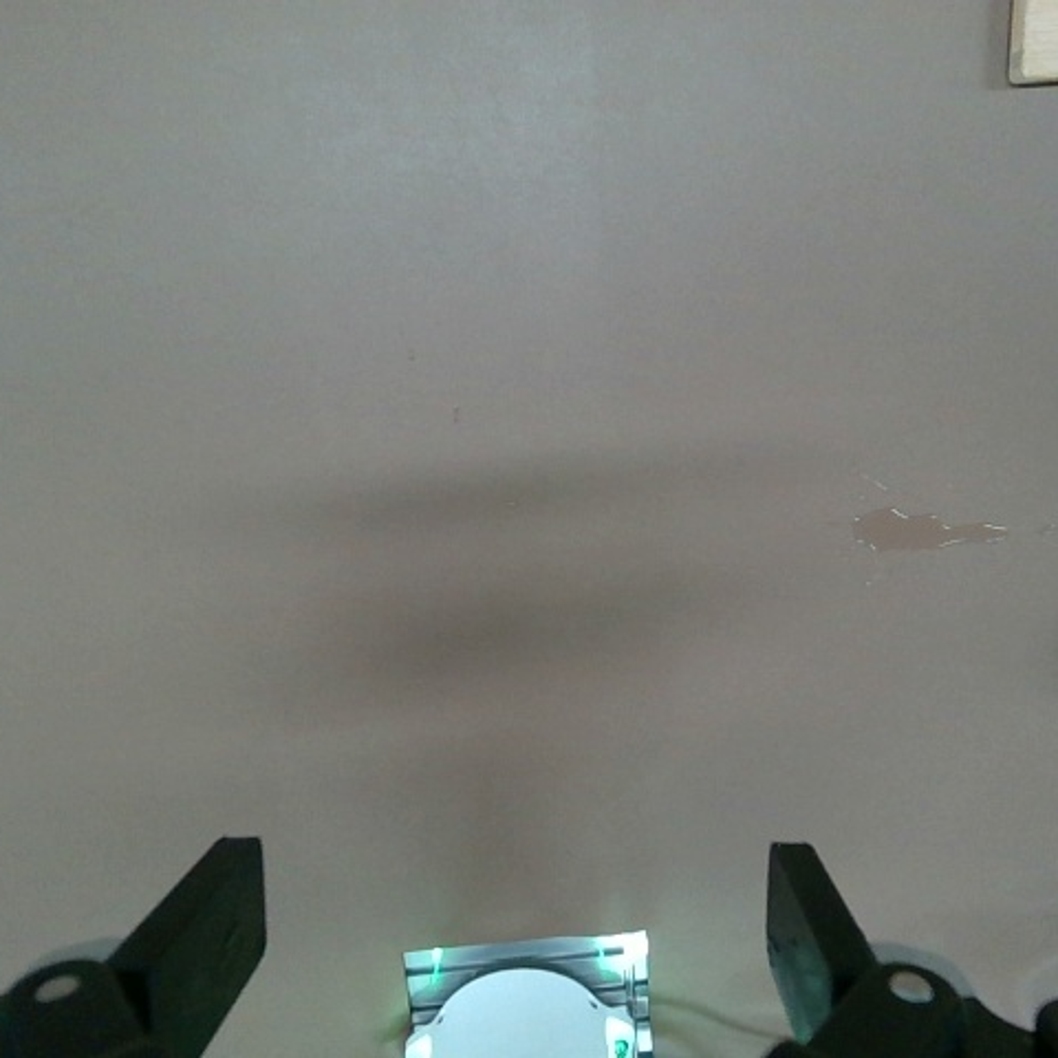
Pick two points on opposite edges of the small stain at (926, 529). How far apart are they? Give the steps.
Real size ≈ 11.0 cm
Edges: (854, 529), (1006, 529)
Size in the image = 1006 - 854 = 152 px
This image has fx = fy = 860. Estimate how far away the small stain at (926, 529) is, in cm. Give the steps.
Distance from the camera = focal length · real size / size in the image = 860 · 11.0 / 152 = 62.2 cm
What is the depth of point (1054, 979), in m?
0.729
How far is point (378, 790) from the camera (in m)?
0.632
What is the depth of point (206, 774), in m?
0.619
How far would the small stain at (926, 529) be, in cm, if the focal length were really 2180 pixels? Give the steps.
Distance from the camera = focal length · real size / size in the image = 2180 · 11.0 / 152 = 157.8 cm
